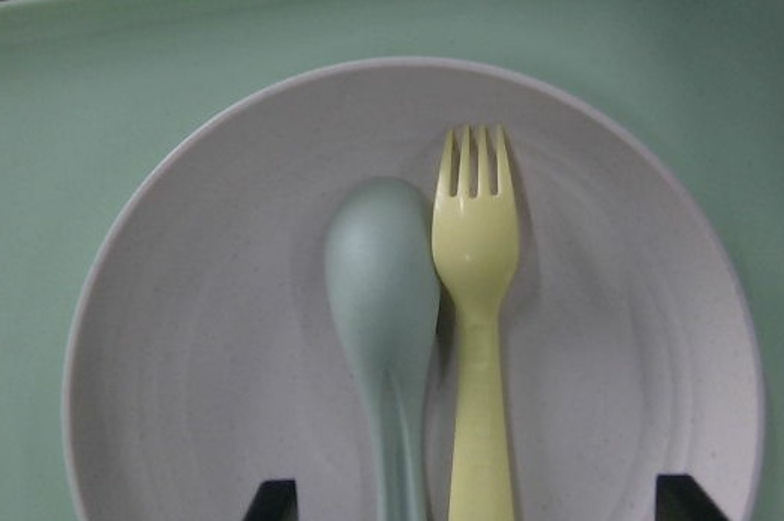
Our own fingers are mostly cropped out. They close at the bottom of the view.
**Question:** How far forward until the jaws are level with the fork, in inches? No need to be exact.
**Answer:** Around 2 inches to go.

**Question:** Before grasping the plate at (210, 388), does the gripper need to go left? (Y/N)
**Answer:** Y

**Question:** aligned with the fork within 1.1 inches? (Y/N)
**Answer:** N

